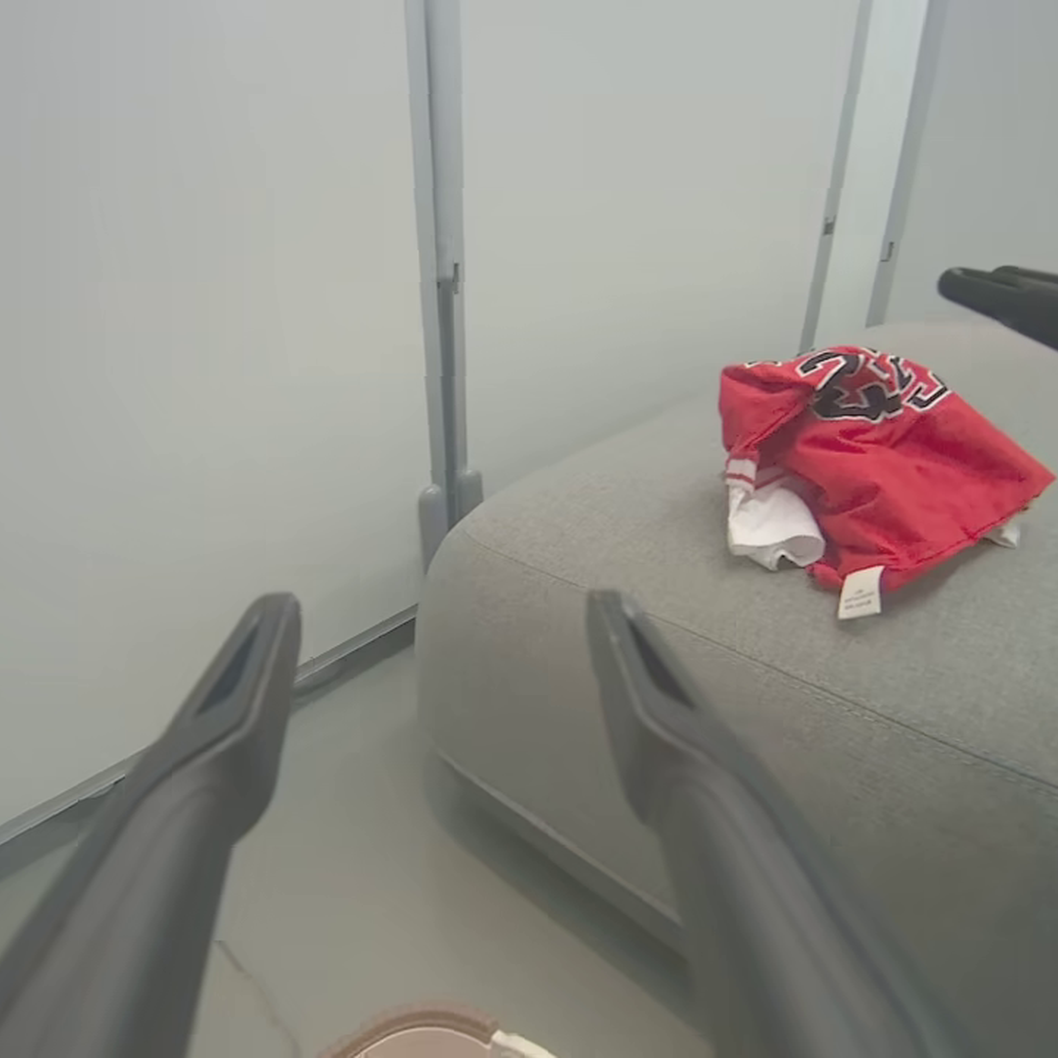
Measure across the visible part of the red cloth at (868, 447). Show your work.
Physical size: about 15.6 cm
Edge pixels: (797, 358), (954, 553)
Apparent size = sqrt((954 - 797)^2 + (553 - 358)^2) = 250 px
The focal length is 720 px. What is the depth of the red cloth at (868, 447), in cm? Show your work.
Distance from the camera = focal length * physical size / apparent size = 720 * 15.6 / 250 = 44.9 cm
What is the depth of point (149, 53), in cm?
54.5
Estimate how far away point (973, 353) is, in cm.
84.0
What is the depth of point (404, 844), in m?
0.731
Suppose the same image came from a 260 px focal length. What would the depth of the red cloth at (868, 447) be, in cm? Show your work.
Distance from the camera = focal length * physical size / apparent size = 260 * 15.6 / 250 = 16.2 cm
